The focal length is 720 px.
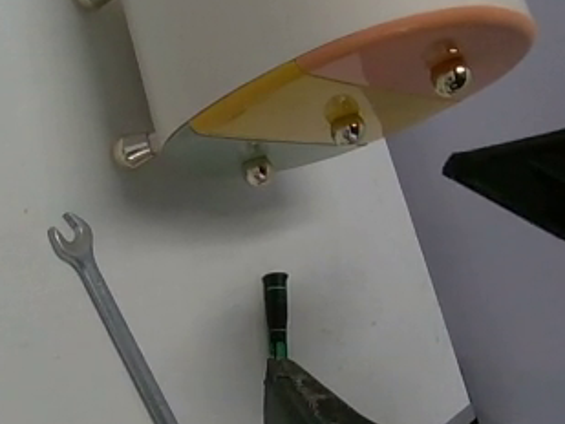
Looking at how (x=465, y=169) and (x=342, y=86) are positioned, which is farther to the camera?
(x=342, y=86)

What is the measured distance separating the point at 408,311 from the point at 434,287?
0.458ft

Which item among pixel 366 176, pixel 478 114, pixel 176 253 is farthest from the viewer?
pixel 478 114

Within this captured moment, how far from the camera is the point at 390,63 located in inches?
16.92

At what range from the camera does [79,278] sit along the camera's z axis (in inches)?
17.88

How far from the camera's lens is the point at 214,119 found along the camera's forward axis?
433mm

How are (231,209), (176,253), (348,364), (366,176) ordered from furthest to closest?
(366,176)
(348,364)
(231,209)
(176,253)

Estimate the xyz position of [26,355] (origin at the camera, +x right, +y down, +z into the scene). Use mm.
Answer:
(-151, 84, 404)

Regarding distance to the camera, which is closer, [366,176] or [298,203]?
[298,203]

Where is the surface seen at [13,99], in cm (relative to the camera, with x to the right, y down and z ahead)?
(-17.4, -7.4, 45.5)

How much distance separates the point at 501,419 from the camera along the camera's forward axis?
893 millimetres

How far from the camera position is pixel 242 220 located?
1.994 feet

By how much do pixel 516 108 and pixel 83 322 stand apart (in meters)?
0.580

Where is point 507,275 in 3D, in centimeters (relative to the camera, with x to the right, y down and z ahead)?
(25.2, 7.4, 87.3)

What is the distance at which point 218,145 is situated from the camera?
1.572 ft

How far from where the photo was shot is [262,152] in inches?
21.02

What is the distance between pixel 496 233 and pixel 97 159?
0.530 meters

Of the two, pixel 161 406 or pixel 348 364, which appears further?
pixel 348 364

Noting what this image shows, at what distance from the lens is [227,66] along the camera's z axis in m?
0.419

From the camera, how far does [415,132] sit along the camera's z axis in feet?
2.979

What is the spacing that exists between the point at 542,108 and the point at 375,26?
0.499 m

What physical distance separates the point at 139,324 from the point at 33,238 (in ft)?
0.318

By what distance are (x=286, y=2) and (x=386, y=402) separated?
43.1 cm
